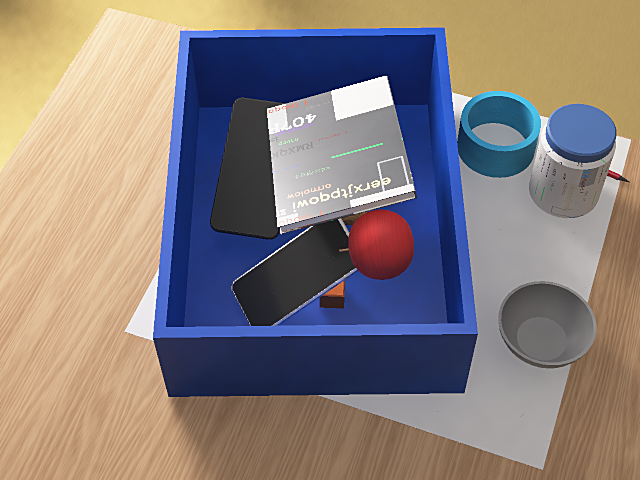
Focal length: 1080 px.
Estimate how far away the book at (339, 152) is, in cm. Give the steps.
True size ~ 13.6 cm
Edges: (273, 170), (401, 137)
Apparent size = sqrt((401 - 273)**2 + (170 - 137)**2) = 132 px
Depth = focal length * true size / apparent size = 1080 * 13.6 / 132 = 111.3 cm
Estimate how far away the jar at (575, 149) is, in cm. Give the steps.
True size ~ 12.8 cm
Edges: (553, 215), (590, 106)
Apparent size = sqrt((590 - 553)**2 + (215 - 106)**2) = 115 px
Depth = focal length * true size / apparent size = 1080 * 12.8 / 115 = 120.2 cm
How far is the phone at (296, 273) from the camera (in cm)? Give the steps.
True size ~ 13.6 cm
Edges: (243, 311), (347, 239)
Apparent size = sqrt((347 - 243)**2 + (311 - 239)**2) = 126 px
Depth = focal length * true size / apparent size = 1080 * 13.6 / 126 = 116.6 cm
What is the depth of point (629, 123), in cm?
252.5
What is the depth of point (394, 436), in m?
1.07
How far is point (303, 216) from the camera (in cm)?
105.3
